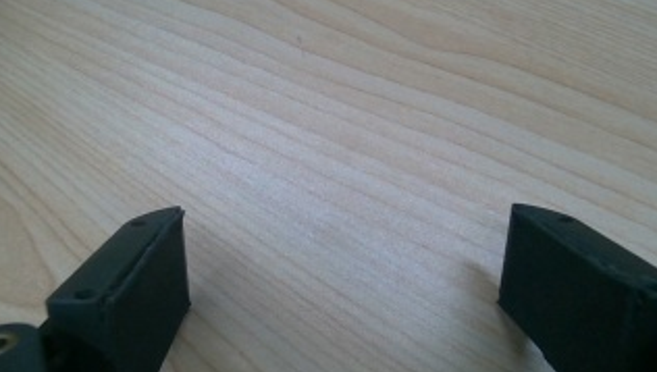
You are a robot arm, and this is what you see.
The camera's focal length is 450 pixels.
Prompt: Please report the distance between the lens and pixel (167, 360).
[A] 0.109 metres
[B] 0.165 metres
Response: A

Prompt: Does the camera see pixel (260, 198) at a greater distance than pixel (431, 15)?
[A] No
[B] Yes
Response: A

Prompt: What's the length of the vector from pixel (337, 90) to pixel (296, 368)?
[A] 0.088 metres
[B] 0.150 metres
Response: A

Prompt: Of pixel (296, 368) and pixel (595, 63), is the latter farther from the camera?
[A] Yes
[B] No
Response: A

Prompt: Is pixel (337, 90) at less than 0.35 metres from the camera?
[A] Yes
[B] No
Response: A

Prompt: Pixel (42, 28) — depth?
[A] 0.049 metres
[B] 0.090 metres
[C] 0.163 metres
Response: C

